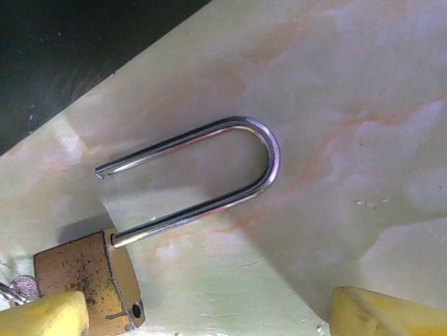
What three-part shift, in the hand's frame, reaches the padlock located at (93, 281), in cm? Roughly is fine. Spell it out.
Left three centimetres; up zero centimetres; forward one centimetre.

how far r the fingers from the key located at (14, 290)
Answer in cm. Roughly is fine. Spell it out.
Seven centimetres.

